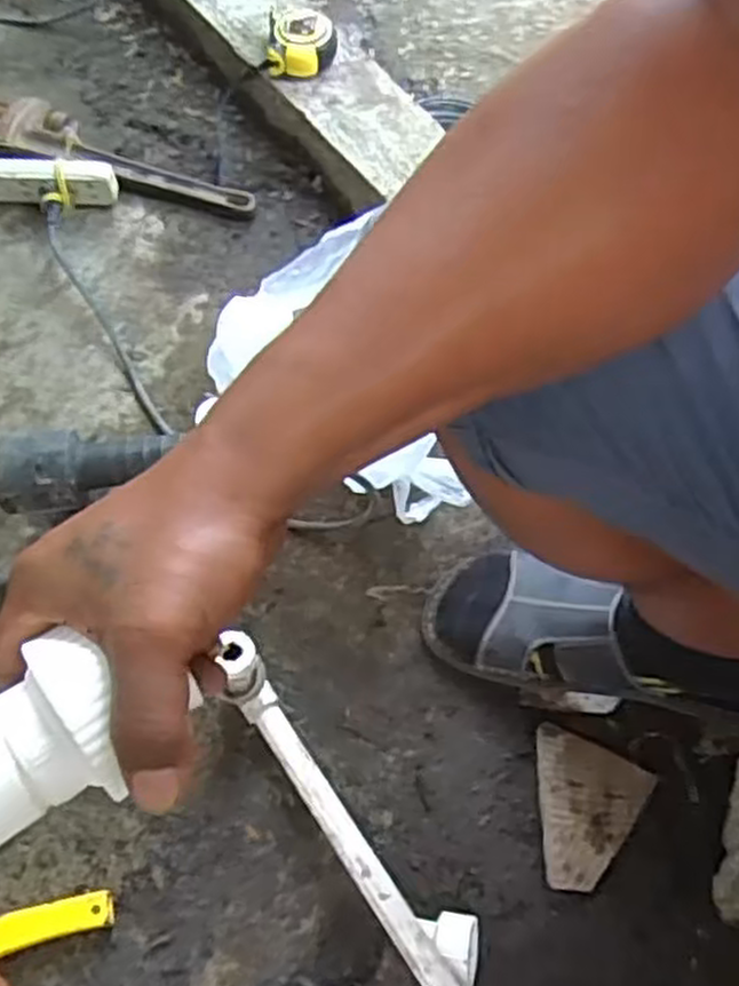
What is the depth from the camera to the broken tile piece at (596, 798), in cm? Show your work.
Edge pixels: (563, 729), (563, 893)
Actual size parallel to the image plane ≈ 12.2 cm
Size in the image = 893 - 729 = 164 px
Focal length ≈ 880 px
Depth = focal length × actual size / size in the image = 880 × 12.2 / 164 = 65.5 cm
